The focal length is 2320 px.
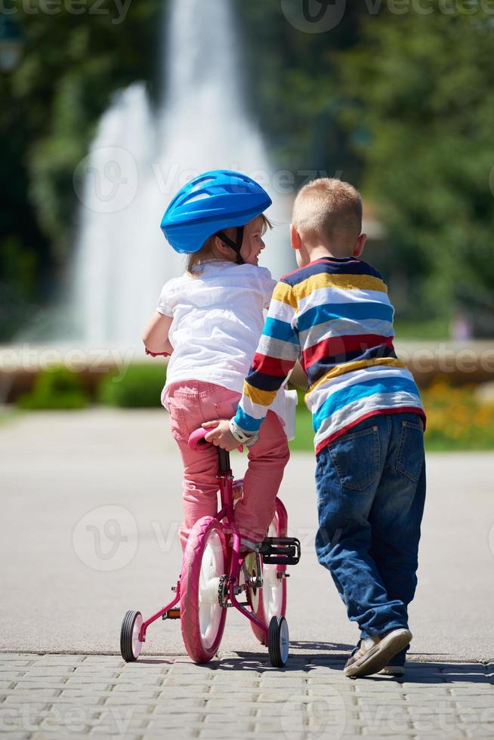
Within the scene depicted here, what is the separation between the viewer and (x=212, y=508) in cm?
803

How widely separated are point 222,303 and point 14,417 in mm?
22085

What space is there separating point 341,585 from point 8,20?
192 ft

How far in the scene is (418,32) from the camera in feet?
237

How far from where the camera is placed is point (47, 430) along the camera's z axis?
1049 inches

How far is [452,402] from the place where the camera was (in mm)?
26172

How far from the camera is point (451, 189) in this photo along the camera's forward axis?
182 feet

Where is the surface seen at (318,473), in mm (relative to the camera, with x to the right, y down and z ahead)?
(231, 336, 7488)

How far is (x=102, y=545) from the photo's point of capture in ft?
43.9

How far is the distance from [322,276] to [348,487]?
707mm

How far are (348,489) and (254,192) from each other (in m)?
1.30

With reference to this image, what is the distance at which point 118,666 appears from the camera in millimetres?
7746

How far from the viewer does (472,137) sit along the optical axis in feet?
201

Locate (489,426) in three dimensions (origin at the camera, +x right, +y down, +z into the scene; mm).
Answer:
(2569, 597, 24594)

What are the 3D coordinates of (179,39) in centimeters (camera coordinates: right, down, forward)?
(-210, -1025, 7187)

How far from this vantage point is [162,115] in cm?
6500

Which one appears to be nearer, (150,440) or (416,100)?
(150,440)

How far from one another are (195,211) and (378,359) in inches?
39.3

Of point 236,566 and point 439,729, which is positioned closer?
point 439,729

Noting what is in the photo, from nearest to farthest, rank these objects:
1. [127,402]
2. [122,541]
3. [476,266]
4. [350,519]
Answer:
[350,519], [122,541], [127,402], [476,266]

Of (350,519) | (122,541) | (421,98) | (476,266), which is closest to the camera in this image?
(350,519)

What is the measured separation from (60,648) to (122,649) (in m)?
0.77
